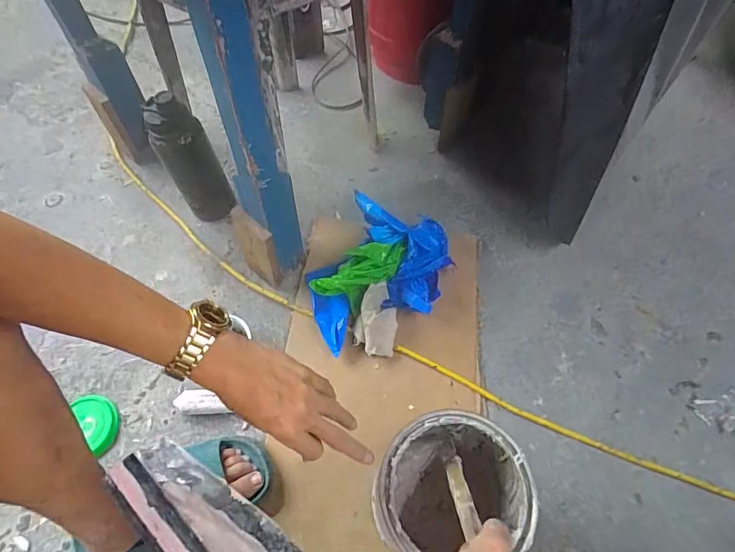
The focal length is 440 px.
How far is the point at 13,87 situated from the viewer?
106.6cm

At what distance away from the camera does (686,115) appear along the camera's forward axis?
3.416 feet

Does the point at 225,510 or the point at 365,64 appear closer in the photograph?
the point at 225,510

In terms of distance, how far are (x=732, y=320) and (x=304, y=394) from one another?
0.81 m

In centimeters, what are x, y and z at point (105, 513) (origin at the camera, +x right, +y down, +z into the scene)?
(-28.8, 26.1, 48.3)

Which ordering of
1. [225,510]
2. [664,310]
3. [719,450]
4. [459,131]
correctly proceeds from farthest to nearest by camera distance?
[459,131]
[664,310]
[719,450]
[225,510]

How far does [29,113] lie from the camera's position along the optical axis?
1.02 meters

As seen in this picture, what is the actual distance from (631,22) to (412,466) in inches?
25.74

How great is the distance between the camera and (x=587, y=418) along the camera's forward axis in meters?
0.70

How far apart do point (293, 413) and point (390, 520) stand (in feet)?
0.51

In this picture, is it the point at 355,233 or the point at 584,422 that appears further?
the point at 355,233

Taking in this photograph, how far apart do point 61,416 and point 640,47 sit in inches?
30.64

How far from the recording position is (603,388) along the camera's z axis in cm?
72.2

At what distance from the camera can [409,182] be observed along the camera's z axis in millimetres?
944

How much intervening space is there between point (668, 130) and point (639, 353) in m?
0.58

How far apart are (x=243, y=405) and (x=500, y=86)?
2.592 ft

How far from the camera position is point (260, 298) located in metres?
0.78

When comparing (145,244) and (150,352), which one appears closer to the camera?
(150,352)

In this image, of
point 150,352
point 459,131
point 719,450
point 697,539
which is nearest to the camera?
point 150,352

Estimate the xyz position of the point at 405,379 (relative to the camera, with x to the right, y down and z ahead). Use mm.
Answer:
(62, 170, 720)

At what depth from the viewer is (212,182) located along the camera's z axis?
79.7 centimetres

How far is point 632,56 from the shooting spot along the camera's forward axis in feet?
1.83

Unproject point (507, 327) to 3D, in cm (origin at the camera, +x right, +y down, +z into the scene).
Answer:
(24.5, 9.1, 77.1)
